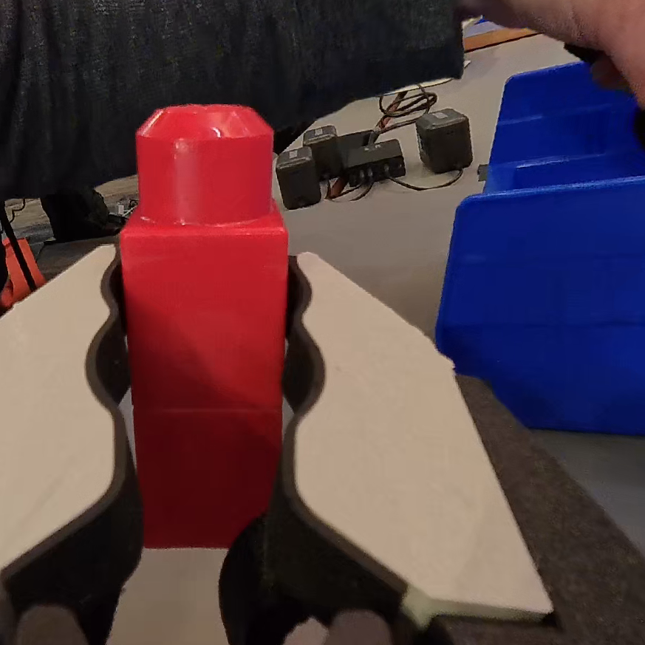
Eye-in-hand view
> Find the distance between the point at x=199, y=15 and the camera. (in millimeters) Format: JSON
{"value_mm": 280}
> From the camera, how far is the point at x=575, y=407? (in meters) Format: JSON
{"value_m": 0.244}
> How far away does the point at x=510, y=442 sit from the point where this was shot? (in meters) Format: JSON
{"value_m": 0.088}
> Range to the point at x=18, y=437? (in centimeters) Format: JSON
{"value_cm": 7.3}
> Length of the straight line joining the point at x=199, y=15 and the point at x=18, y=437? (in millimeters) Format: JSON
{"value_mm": 265}
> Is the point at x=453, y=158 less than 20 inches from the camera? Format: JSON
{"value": false}
